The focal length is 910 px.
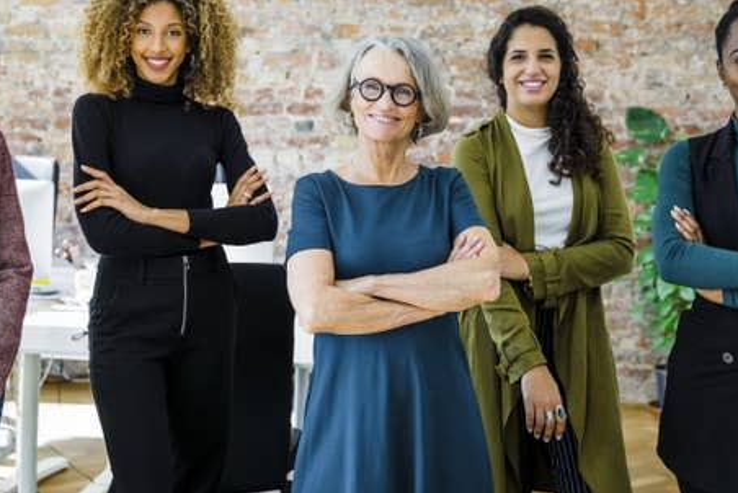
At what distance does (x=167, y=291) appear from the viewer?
6.97 feet

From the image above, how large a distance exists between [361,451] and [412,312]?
0.90 feet

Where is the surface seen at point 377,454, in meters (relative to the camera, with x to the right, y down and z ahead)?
(0.02, 0.38, 1.67)

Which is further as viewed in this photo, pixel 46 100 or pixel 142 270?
pixel 46 100

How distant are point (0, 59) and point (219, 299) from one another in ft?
15.0

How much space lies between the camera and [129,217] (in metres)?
2.08

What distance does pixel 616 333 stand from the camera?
19.1 feet

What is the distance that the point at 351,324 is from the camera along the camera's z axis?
5.53 ft

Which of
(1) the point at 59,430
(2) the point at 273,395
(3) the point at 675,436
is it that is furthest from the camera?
(1) the point at 59,430

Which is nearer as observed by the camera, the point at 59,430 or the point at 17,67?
the point at 59,430

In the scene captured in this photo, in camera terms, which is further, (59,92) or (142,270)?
(59,92)

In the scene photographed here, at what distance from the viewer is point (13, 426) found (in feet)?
15.2

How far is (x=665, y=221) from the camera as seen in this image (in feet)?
7.05

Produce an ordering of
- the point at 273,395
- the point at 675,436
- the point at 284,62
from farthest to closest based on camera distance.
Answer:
the point at 284,62, the point at 273,395, the point at 675,436

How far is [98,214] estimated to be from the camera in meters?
2.07

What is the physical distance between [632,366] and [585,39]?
2083 mm

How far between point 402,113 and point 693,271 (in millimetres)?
740

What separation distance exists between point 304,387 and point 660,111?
3342mm

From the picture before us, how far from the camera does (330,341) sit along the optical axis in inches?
69.1

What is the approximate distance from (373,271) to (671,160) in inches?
32.1

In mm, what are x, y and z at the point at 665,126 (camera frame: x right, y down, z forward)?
(1828, -740, 5668)

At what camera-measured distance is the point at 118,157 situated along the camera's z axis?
219cm

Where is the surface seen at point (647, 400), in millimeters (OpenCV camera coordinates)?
(1761, 977, 5806)
